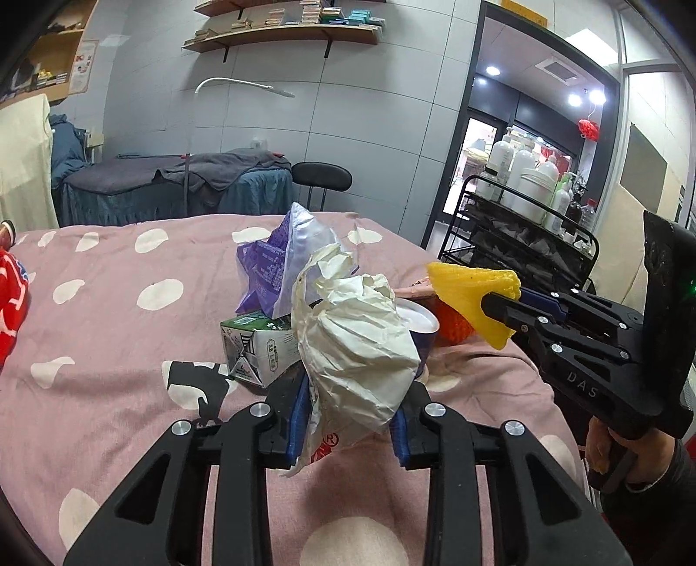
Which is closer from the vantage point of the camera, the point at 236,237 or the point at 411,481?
the point at 411,481

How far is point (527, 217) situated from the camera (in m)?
0.658

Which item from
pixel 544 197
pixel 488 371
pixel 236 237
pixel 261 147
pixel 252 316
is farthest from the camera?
pixel 261 147

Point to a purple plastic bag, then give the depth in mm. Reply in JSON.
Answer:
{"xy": [279, 264], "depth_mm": 198}

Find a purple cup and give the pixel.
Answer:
(419, 327)

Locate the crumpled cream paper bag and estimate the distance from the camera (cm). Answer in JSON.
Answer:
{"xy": [357, 348], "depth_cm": 8.8}

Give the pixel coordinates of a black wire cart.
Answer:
(522,235)

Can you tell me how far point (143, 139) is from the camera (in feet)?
4.630

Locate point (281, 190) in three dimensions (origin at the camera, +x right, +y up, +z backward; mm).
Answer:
(-312, 467, -1143)

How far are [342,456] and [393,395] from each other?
0.351 ft

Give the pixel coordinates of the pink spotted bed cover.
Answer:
[108,330]

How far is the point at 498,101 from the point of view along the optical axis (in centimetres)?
298.5

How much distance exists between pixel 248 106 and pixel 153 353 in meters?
1.592

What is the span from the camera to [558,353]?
0.098m

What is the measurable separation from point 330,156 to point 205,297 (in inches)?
49.28

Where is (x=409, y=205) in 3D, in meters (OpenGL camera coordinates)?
(0.321, 0.459, -1.345)

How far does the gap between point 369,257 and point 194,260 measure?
0.273m

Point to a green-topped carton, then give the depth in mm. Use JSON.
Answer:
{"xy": [257, 348], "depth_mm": 175}

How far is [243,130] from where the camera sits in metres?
1.301

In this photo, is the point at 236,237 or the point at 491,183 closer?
the point at 236,237

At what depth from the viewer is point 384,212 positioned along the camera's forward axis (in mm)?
1396

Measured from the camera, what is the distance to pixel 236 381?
19.1 centimetres

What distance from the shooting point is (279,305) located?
0.190 meters
